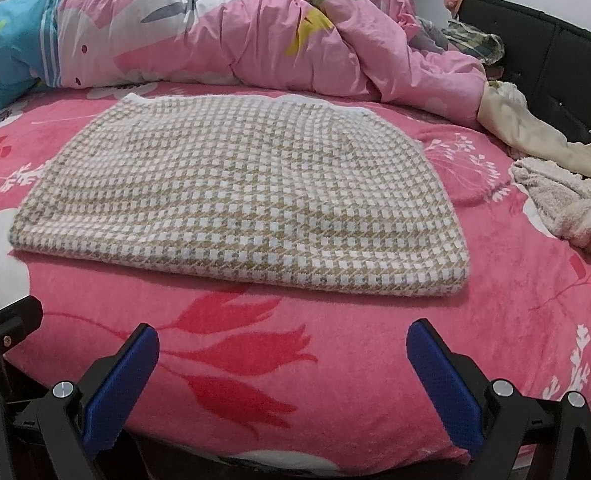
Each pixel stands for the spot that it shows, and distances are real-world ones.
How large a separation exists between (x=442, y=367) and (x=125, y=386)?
99 mm

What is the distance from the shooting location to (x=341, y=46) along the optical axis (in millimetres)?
496

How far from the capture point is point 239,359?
0.211 m

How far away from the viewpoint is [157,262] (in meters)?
0.232

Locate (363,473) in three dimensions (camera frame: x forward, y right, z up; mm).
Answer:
(209, 63, -207)

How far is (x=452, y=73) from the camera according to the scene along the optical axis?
0.531 metres

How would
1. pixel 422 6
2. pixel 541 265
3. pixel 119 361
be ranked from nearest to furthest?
pixel 119 361
pixel 541 265
pixel 422 6

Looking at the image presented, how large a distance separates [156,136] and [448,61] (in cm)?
67.9

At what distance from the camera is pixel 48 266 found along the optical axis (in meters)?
0.226

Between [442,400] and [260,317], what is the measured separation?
170 millimetres

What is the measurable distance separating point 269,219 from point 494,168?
442 millimetres

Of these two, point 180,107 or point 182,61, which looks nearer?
point 180,107

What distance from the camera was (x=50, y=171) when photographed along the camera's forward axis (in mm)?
268

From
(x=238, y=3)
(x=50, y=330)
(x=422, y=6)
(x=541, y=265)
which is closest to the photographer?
(x=50, y=330)

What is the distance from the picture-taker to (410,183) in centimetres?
30.6

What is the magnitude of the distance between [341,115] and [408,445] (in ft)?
1.251

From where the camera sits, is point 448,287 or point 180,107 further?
point 180,107

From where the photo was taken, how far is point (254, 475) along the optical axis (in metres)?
0.510

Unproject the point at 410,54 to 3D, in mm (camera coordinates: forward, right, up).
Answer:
(487, 228, 361)

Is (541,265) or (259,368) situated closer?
(259,368)

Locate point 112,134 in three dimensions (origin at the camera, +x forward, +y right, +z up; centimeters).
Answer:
(32.2, -23.1, 13.6)

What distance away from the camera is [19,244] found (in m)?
0.217

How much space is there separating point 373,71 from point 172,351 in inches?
22.48
